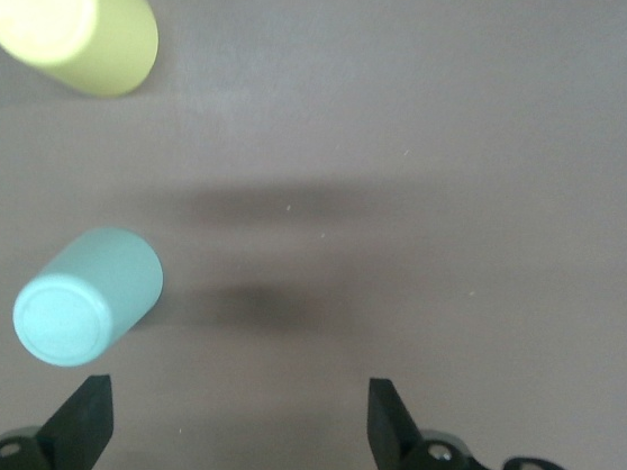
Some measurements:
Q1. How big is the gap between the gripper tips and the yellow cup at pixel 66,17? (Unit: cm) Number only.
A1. 18.8

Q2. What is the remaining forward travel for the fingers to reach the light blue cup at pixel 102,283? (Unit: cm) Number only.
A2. 8.9

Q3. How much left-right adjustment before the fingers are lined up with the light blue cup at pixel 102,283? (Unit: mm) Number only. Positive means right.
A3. -87

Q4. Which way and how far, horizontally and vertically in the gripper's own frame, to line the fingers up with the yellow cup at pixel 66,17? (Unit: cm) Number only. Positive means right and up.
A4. -8.7, 15.5

